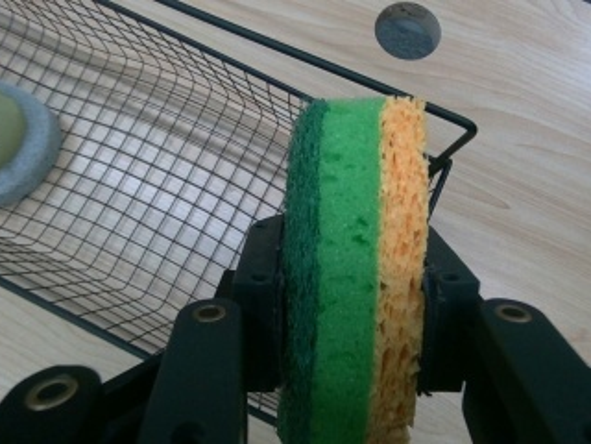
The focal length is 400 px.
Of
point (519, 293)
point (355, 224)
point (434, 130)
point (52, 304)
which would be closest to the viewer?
point (355, 224)

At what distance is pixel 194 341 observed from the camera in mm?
65

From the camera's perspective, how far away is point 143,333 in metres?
0.246

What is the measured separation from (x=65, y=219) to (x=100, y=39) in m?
0.131

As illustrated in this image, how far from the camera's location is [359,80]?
0.159 meters

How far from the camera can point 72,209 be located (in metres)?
0.267

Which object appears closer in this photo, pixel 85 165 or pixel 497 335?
pixel 497 335

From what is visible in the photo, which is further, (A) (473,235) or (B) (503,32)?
(B) (503,32)

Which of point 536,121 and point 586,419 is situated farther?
point 536,121

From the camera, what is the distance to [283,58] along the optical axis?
291mm

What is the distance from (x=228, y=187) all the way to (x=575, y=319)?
0.794ft

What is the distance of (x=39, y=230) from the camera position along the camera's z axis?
0.264 metres

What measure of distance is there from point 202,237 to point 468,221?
177 millimetres

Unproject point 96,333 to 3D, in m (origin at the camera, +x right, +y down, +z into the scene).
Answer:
(-0.085, 0.048, 0.173)

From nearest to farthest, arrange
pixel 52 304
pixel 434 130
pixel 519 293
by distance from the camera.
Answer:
pixel 52 304 < pixel 519 293 < pixel 434 130

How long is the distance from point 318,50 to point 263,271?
253 mm

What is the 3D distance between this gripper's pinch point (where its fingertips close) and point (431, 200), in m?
0.096

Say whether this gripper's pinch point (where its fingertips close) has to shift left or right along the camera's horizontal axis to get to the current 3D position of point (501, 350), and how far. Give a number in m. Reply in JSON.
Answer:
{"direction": "right", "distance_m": 0.021}

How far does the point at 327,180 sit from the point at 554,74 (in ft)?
0.992

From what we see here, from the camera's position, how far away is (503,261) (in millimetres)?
261

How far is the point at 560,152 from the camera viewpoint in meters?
0.278

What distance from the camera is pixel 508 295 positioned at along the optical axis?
257 mm

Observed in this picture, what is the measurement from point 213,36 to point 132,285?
18.6 cm

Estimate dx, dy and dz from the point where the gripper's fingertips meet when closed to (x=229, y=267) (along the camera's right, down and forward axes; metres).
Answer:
(-0.053, 0.023, 0.147)

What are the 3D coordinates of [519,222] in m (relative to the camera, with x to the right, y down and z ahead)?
(0.152, 0.001, 0.267)

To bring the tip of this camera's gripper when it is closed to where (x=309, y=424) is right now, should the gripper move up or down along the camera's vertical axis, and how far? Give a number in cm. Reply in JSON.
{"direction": "down", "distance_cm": 3.2}

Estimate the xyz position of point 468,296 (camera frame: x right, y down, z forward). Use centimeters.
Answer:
(3.3, 1.4, 7.5)
